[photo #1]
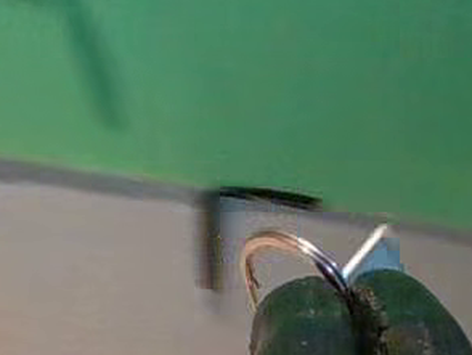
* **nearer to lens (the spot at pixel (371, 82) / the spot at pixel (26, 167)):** spot at pixel (371, 82)
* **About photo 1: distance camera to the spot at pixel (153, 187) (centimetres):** 53.6
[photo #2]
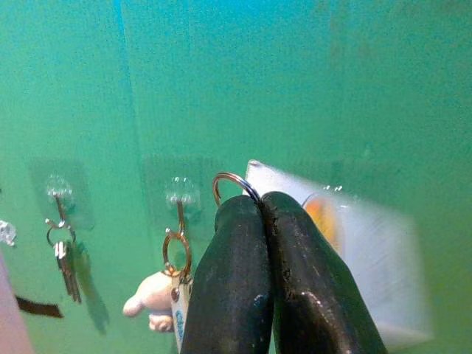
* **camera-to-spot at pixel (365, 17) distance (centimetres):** 13.0
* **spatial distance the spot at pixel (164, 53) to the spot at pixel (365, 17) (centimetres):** 9.9
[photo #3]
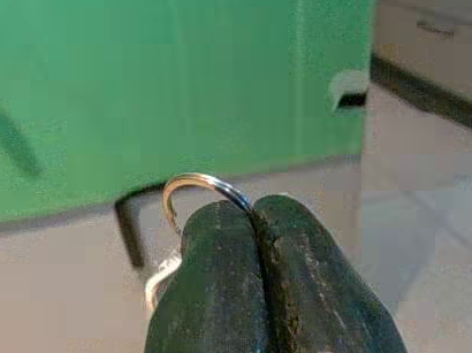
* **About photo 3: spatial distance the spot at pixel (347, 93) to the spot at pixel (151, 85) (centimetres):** 20.4
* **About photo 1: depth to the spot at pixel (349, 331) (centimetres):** 7.5
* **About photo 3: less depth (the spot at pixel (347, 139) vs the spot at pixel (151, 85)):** spot at pixel (151, 85)
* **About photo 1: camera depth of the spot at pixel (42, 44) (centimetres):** 48.5
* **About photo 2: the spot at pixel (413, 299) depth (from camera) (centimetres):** 15.0
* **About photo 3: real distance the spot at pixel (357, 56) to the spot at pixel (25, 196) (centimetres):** 35.6
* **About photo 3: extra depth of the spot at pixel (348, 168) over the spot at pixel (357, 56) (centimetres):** 7.1
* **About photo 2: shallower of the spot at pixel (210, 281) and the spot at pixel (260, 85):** spot at pixel (210, 281)
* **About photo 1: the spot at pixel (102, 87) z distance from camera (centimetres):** 49.5
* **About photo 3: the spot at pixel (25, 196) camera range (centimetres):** 44.7
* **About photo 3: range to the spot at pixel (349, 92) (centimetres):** 49.0
